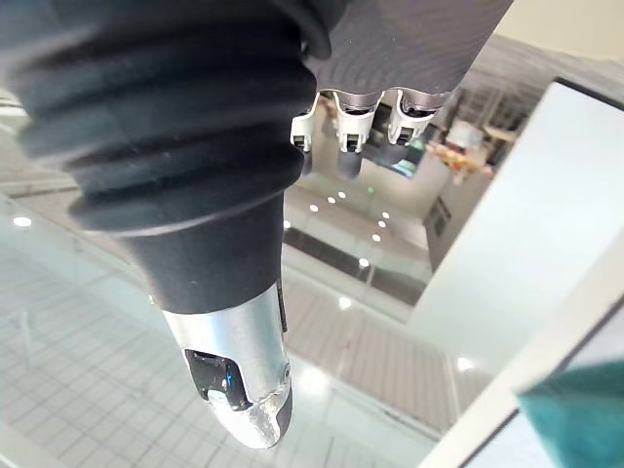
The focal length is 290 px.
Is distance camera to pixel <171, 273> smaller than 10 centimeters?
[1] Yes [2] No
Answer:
[1]
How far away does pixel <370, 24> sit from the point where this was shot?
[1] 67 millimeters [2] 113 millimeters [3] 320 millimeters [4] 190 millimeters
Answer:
[1]
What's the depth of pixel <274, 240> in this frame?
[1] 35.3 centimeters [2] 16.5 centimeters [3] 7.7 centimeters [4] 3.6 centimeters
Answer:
[3]
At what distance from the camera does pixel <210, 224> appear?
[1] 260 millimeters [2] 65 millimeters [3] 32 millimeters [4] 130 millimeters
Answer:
[2]
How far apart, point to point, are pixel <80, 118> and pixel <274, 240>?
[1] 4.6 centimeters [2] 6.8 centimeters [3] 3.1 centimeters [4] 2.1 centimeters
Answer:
[1]
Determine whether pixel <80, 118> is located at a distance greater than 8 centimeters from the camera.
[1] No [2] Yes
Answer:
[1]
